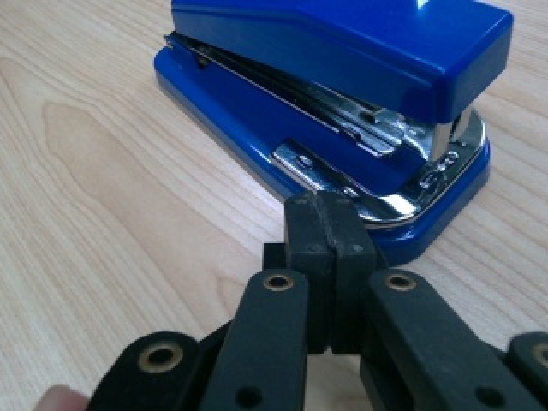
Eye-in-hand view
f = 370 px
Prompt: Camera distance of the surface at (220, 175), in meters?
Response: The depth is 0.134 meters.

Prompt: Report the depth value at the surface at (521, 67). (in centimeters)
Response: Depth: 13.5 centimeters.

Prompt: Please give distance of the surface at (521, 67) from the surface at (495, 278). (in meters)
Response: Looks like 0.086 meters.

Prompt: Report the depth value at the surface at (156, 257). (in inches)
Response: About 4.8 inches.

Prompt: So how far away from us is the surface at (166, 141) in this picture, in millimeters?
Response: Somewhere near 149 millimeters.

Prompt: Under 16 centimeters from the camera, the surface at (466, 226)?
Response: Yes

